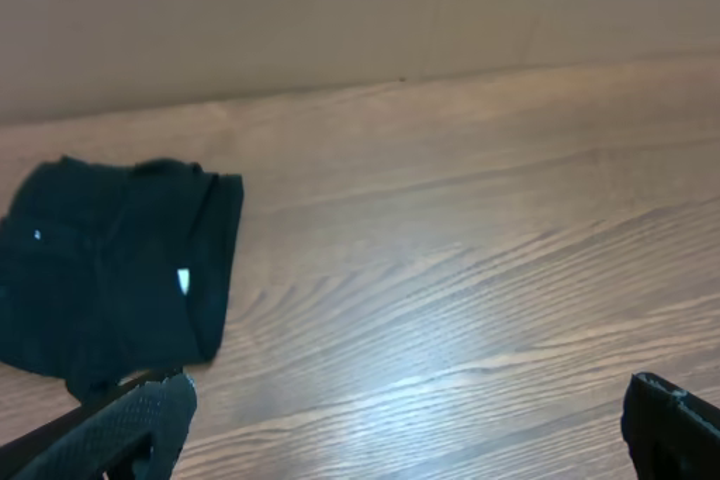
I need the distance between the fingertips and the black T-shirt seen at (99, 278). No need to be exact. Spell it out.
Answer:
forty-one centimetres
